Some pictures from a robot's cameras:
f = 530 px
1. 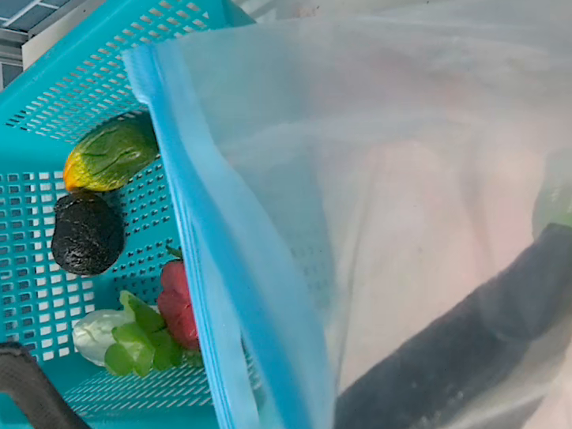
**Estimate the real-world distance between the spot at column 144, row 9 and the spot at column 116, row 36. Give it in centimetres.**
Around 3.9 cm

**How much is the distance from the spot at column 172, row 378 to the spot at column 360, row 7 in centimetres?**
Around 27.9 cm

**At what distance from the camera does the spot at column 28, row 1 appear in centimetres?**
Around 61.7 cm

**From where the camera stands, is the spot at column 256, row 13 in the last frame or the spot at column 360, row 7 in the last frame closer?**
The spot at column 360, row 7 in the last frame

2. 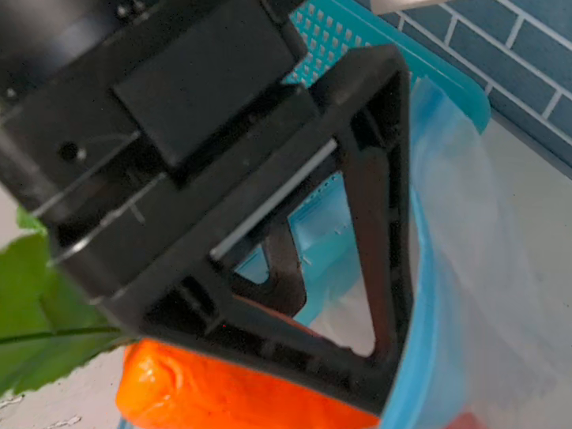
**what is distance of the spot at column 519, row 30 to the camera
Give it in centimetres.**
Around 48.1 cm

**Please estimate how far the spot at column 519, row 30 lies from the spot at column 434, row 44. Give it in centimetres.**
Around 10.7 cm

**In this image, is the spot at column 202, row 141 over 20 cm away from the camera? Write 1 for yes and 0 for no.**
0

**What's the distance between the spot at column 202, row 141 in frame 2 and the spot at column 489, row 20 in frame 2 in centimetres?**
Around 49.3 cm

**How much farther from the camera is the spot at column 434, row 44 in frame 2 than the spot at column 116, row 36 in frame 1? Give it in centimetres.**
19.4 cm

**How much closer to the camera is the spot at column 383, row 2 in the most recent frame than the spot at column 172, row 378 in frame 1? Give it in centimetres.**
24.9 cm

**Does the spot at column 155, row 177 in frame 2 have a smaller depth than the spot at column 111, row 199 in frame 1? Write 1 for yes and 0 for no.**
1

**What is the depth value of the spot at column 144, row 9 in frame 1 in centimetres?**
Around 35.0 cm

